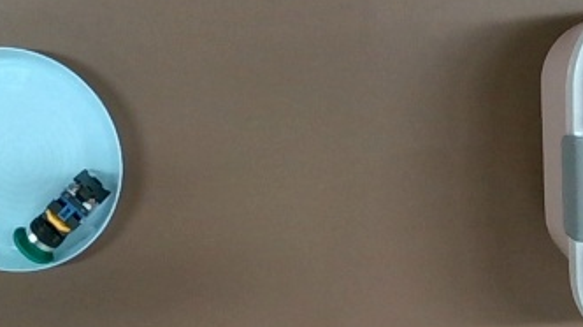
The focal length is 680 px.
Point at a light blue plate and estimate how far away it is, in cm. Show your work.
Location: (0, 127)
Edge pixels: (9, 48), (9, 269)
Size in pixels = 269 − 48 = 221 px
True size ≈ 18.2 cm
Distance from the camera = focal length × true size / size in pixels = 680 × 18.2 / 221 = 56.0 cm
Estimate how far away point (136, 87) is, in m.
0.553
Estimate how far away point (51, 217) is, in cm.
53.2
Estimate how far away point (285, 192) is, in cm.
56.7
